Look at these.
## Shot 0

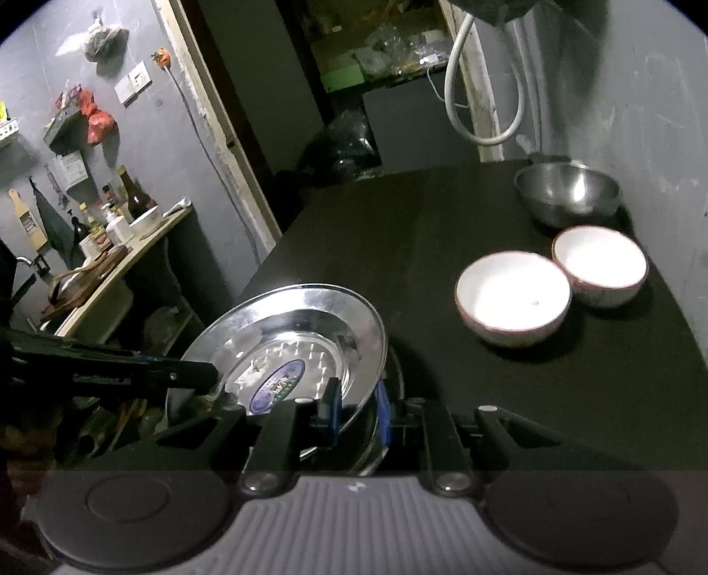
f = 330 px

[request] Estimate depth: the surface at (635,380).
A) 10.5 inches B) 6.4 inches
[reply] B
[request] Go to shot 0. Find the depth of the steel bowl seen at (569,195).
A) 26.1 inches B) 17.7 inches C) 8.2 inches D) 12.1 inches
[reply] D
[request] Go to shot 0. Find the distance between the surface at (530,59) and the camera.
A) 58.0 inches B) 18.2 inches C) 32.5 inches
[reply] B
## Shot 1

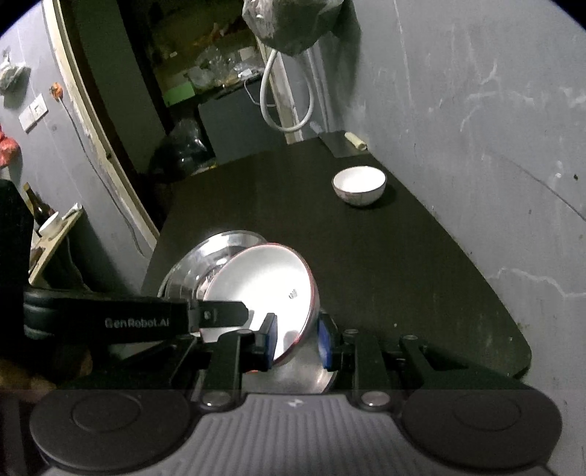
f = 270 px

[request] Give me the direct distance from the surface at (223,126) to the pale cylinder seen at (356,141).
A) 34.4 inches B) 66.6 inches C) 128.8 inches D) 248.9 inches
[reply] A
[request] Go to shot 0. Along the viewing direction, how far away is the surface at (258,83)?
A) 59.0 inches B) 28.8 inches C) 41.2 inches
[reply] A
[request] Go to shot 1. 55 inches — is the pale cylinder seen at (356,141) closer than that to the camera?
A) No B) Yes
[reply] B
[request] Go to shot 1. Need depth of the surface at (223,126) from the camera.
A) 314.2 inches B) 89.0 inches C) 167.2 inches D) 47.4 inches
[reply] D
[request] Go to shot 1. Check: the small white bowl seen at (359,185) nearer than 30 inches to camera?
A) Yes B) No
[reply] A
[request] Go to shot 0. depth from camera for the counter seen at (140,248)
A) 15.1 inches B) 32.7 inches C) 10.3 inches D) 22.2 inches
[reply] B
